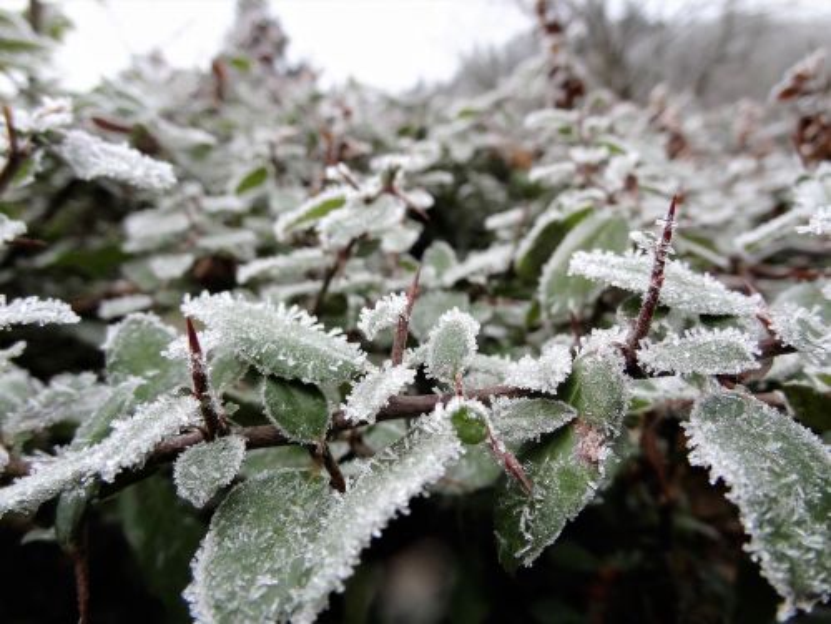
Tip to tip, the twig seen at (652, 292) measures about 2.0 cm.
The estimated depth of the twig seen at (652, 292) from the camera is 8.2 cm.
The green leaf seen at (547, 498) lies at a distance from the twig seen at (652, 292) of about 2.6 cm.
